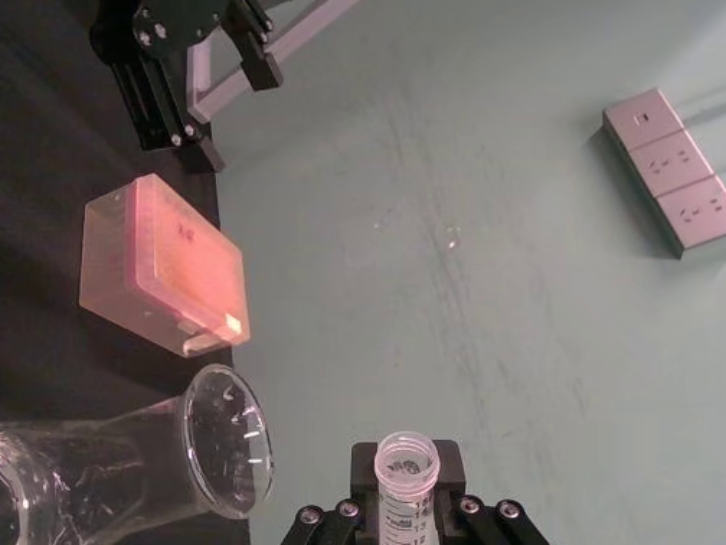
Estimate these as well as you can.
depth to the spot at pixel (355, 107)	101.2 cm
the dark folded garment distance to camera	not found
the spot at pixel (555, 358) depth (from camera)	74.1 cm
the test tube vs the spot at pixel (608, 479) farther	the spot at pixel (608, 479)
